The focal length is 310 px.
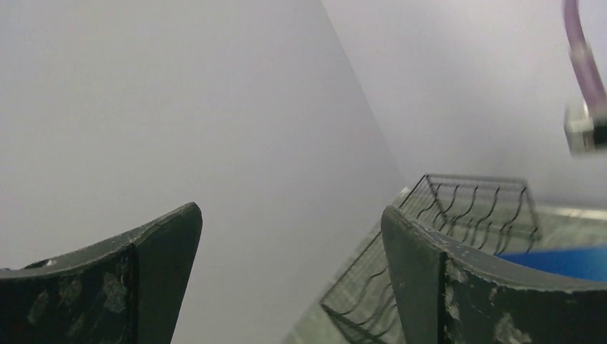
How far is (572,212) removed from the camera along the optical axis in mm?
602

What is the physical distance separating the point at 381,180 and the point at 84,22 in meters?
0.76

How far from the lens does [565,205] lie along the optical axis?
651 mm

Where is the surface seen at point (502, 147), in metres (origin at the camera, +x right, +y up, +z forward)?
(0.438, 0.057, 0.671)

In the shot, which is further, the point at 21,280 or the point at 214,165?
the point at 214,165

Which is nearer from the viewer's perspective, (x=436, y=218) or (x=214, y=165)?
(x=214, y=165)

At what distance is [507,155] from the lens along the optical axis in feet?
2.21

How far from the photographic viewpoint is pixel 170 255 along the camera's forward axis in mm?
113

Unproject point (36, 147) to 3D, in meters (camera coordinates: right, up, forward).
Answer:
(-0.398, 0.039, 0.458)

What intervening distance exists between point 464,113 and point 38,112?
2.587 feet

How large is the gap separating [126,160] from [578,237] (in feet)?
2.68

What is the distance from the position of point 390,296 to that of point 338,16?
65.4cm

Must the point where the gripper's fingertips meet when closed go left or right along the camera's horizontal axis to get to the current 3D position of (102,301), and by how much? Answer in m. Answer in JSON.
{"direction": "left", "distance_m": 0.043}

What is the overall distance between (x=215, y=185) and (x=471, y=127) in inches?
22.50

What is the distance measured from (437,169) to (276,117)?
45.7 centimetres

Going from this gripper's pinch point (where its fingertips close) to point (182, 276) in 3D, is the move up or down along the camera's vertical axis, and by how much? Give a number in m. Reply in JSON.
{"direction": "down", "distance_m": 0.024}

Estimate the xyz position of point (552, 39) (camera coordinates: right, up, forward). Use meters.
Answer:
(0.408, 0.220, 0.498)

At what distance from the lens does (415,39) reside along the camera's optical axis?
2.137 feet

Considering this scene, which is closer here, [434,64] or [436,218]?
[434,64]

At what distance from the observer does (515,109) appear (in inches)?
23.71

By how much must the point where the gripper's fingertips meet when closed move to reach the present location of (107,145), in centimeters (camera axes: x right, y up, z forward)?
(-31.8, 6.4, 36.1)

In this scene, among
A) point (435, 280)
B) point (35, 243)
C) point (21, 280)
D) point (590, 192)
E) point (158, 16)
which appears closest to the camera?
point (21, 280)

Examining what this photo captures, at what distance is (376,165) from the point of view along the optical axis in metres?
0.88

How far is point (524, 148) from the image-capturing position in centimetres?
63.9

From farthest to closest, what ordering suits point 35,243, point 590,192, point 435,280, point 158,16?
point 590,192 > point 158,16 > point 35,243 > point 435,280

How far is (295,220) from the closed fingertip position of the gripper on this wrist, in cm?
58.4

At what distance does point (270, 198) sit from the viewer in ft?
2.25
